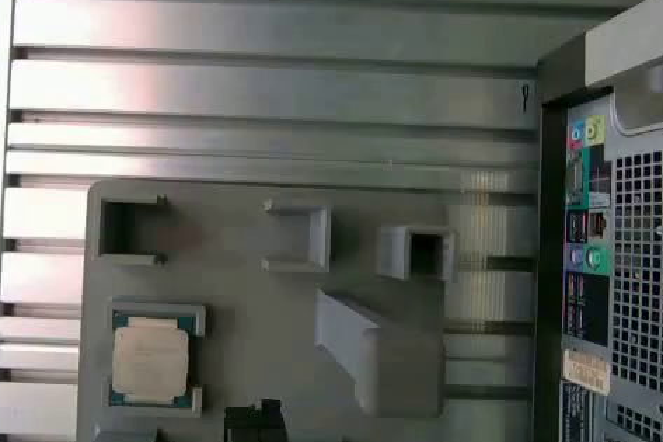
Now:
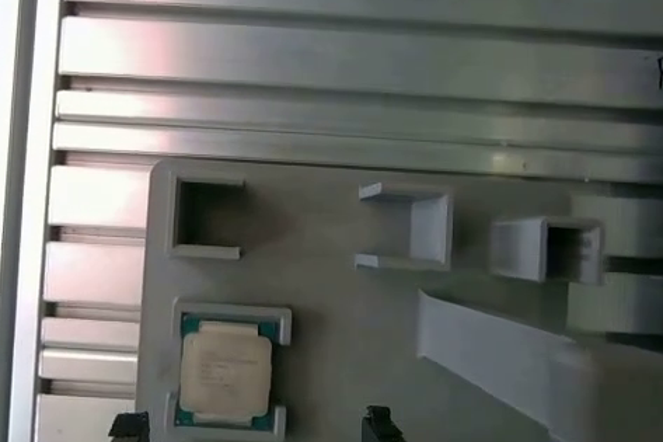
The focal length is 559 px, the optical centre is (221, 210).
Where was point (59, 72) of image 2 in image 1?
[10, 107]
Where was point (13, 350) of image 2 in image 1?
out of view
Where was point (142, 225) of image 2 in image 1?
[82, 236]
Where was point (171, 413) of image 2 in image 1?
[106, 394]
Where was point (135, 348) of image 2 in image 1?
[77, 341]
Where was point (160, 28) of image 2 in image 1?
[97, 68]
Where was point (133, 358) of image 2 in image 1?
[76, 350]
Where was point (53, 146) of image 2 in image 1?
[6, 171]
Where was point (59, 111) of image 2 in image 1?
[11, 141]
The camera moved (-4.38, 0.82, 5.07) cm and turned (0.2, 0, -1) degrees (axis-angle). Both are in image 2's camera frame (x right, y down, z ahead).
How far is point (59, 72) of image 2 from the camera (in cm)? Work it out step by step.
Same point in image 1: (10, 107)
Lens distortion: small
Without the rotation = (10, 107) rotated by (-0.2, 0, 1) degrees = (12, 105)
Shift in x = 12 - 59 = -47 px
Pixels from centre = 12 - 221 = -209 px
Depth = (focal length * move right - pixels from centre * move ahead) / shift = (559 * (-4.38) - (-209) * 5.07) / (-47) = (-2448.42 - (-1059.63)) / (-47) = -1388.79 / (-47) = 29.5 cm
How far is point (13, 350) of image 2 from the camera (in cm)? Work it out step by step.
Same point in image 1: out of view, so can't triangulate
Depth ~ 29.1 cm
